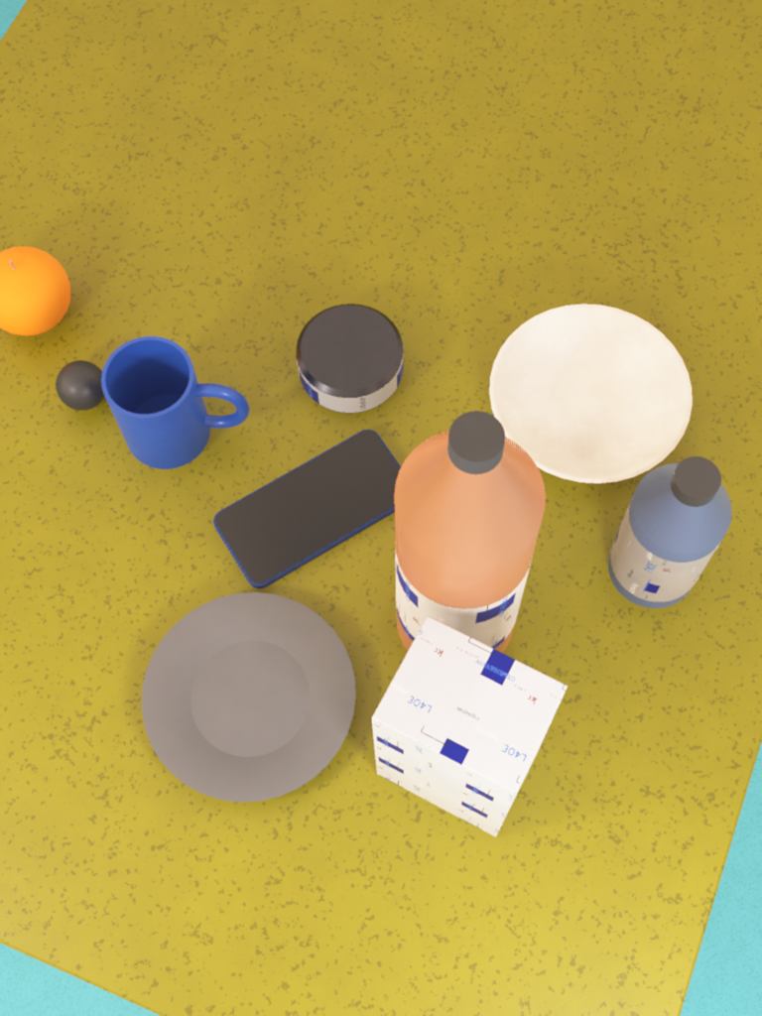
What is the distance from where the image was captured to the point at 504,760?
756 millimetres

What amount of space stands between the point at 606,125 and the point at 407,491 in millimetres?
551

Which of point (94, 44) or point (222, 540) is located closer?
point (222, 540)

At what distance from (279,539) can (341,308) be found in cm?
19.5

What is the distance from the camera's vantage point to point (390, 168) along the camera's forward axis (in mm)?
1127

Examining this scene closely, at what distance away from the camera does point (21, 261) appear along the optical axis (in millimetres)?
1019

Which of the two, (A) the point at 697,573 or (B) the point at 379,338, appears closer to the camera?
(A) the point at 697,573

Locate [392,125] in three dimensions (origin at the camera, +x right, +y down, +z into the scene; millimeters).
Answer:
(10, -339, 1145)

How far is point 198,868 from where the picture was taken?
899 mm

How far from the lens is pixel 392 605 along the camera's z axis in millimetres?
972

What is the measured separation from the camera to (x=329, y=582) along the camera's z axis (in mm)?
980

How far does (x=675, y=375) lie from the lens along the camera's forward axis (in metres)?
1.01

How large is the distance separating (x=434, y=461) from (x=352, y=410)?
1.046ft

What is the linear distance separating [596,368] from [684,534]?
0.760ft

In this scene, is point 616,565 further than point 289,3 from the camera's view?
No

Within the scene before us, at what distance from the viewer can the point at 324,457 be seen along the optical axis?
1.01 meters

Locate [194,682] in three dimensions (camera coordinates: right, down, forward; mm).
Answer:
(-136, 128, 947)

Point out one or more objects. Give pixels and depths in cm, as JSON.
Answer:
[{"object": "bottle", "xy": [465, 531], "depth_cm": 72.0}, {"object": "ball", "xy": [79, 385], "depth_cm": 100.6}]
